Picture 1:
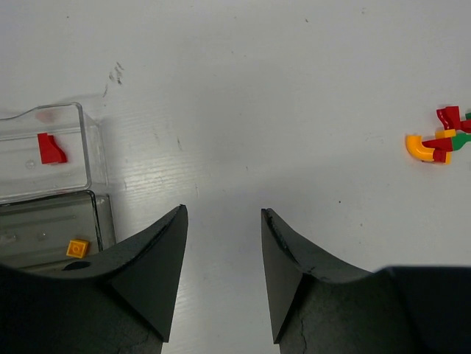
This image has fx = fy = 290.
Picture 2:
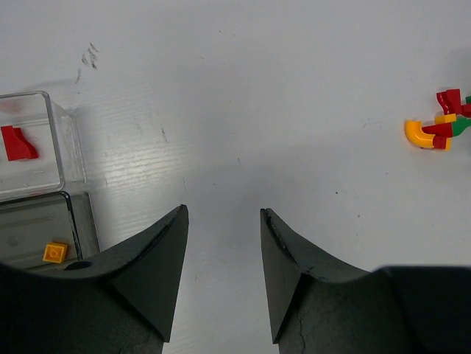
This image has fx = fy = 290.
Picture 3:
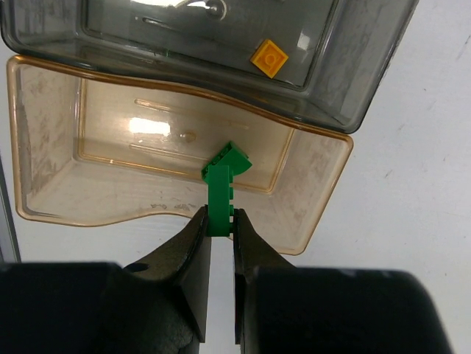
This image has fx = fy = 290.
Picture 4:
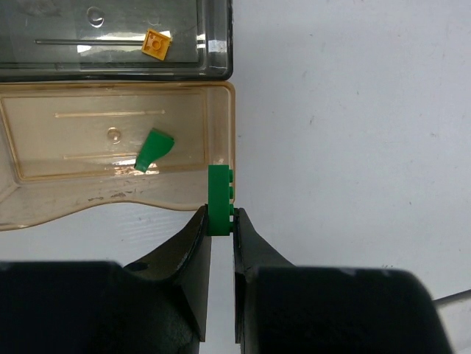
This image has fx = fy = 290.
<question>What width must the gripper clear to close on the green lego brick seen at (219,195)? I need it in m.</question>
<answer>About 0.010 meters</answer>
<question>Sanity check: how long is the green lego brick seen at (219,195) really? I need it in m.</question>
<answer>About 0.032 meters</answer>
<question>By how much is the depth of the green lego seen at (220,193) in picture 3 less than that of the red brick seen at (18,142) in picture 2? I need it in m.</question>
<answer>0.134 meters</answer>
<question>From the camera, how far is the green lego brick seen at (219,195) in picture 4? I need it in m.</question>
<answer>About 0.132 meters</answer>
